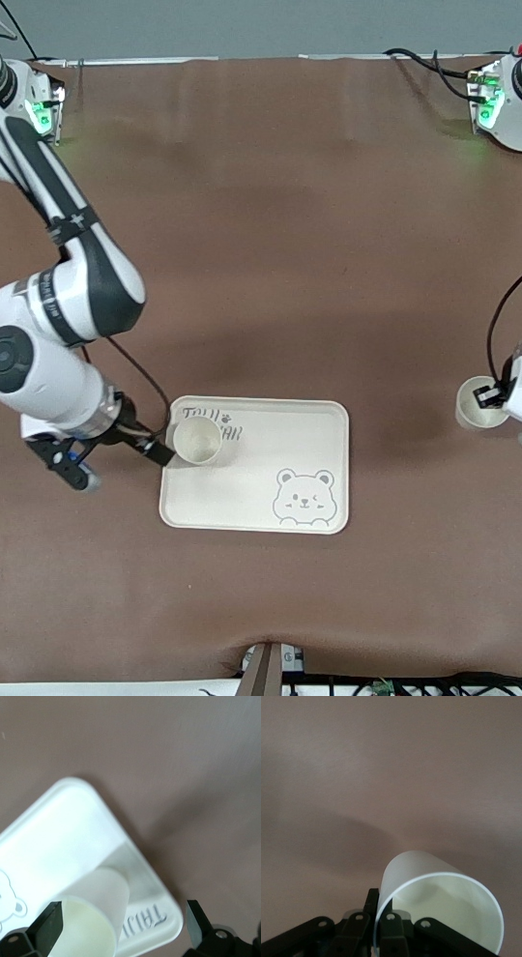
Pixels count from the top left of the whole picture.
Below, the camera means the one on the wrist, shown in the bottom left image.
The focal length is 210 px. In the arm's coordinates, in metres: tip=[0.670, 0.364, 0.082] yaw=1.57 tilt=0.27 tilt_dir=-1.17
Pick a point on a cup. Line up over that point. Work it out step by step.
Cup: at (94, 910)
Where the gripper would land: (144, 866)
Offset right in the picture: about -0.028 m
Offset up in the picture: about -0.012 m
Picture right, in the arm's axes = (cos(yaw), sin(yaw)) = (cos(1.57), sin(1.57)) = (0.001, 1.000)
Picture up, in the arm's axes = (-sin(yaw), cos(yaw)) = (-1.000, 0.001)
Move = offset right * picture right + offset up * picture up = -0.028 * (0.001, 1.000) + (-0.012) * (-1.000, 0.001) = (0.012, -0.028) m
Goal = tip + move = (0.670, 0.364) + (0.012, -0.028) = (0.682, 0.336) m
Length of the move = sqrt(0.012^2 + (-0.028)^2) = 0.030 m
Lined up before the move (within 0.02 m)? 0.030 >= 0.02, so no
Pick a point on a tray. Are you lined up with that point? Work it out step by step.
Tray: at (61, 832)
Where the gripper would land: (144, 866)
Offset right in the picture: about -0.101 m
Offset up in the picture: about 0.034 m
Picture right, in the arm's axes = (cos(yaw), sin(yaw)) = (cos(1.57), sin(1.57)) = (0.001, 1.000)
Picture up, in the arm's axes = (-sin(yaw), cos(yaw)) = (-1.000, 0.001)
Move = offset right * picture right + offset up * picture up = -0.101 * (0.001, 1.000) + 0.034 * (-1.000, 0.001) = (-0.034, -0.101) m
Goal = tip + move = (0.670, 0.364) + (-0.034, -0.101) = (0.636, 0.263) m
Length of the move = sqrt((-0.034)^2 + (-0.101)^2) = 0.107 m
Lined up (within 0.02 m)? 0.107 >= 0.02, so no
